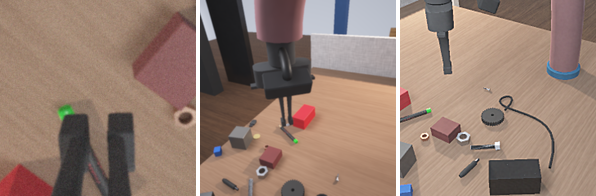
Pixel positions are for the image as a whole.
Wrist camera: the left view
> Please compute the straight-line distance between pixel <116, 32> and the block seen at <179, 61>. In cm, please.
4.8 cm
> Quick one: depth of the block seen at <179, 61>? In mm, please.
250 mm
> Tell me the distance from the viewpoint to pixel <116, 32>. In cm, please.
26.8 cm
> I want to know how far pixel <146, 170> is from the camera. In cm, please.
32.0 cm
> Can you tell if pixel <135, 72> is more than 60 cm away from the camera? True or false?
false
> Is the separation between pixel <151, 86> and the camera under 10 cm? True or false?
false
